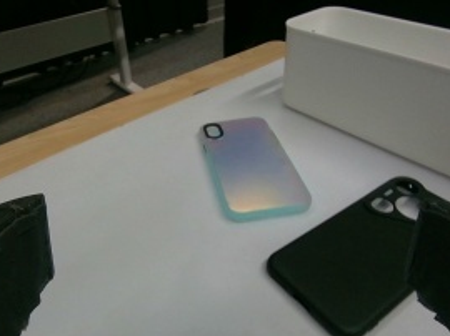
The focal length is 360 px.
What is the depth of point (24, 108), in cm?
177.9
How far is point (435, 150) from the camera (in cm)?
32.2
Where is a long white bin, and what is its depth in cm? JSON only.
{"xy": [434, 90], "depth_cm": 29.9}
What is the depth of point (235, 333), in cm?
22.5
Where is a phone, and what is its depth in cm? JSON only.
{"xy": [260, 185], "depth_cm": 31.5}
